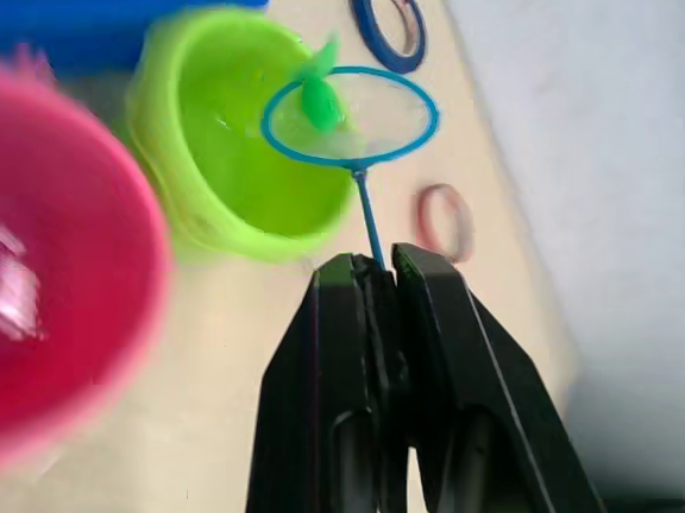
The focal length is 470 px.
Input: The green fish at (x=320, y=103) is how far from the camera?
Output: 197 millimetres.
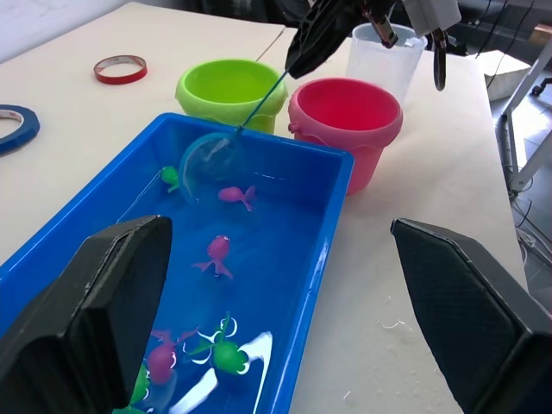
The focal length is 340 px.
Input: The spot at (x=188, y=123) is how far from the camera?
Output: 319 millimetres.
